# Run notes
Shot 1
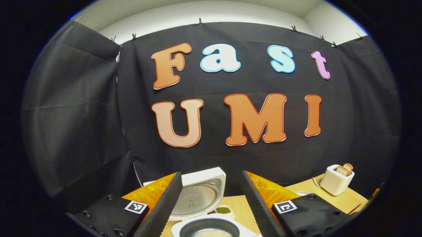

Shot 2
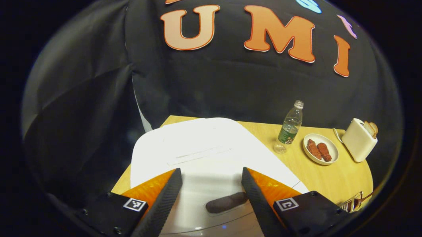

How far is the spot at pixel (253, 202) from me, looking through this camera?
3.5 in
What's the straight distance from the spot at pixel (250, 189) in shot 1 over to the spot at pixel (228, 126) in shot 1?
22.0 in
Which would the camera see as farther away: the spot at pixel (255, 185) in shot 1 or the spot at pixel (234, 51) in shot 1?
The spot at pixel (234, 51) in shot 1
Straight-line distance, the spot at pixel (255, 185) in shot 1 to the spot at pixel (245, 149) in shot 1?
22.7 in
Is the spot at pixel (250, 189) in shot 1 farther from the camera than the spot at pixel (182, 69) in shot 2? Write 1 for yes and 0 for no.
0
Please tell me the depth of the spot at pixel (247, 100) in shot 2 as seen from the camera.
23.2 in
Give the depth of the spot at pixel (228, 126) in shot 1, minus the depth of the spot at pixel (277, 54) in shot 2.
8.9 in
